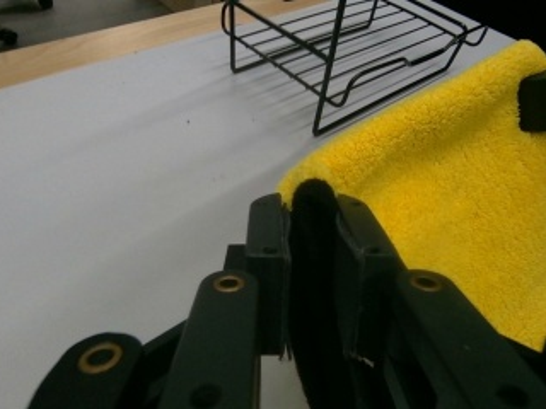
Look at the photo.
Input: need distance pixel (x=468, y=218) to pixel (x=348, y=166)
I need it in centimetres.
Output: 6 cm.
Input: Relative to the camera, is pixel (x=348, y=166) nearer than the cloth near (x=471, y=195)? Answer yes or no.
Output: Yes.
Input: In terms of distance from the camera, does pixel (x=11, y=190) exceed pixel (x=24, y=41)? Answer yes or no.
Output: No.
Input: need distance pixel (x=417, y=295) to the cloth near (x=471, y=195)
I need it in centimetres.
Output: 8 cm.
Input: For this image, determine the depth of pixel (x=468, y=218). I need it in centimetres.
Output: 13 cm.
Input: Distance from camera: which is greater, pixel (x=65, y=70) or pixel (x=422, y=239)?
Output: Pixel (x=65, y=70).
Input: Has pixel (x=417, y=295) got more than 3.4 cm of space between it and the camera? Answer yes or no.
Output: Yes.
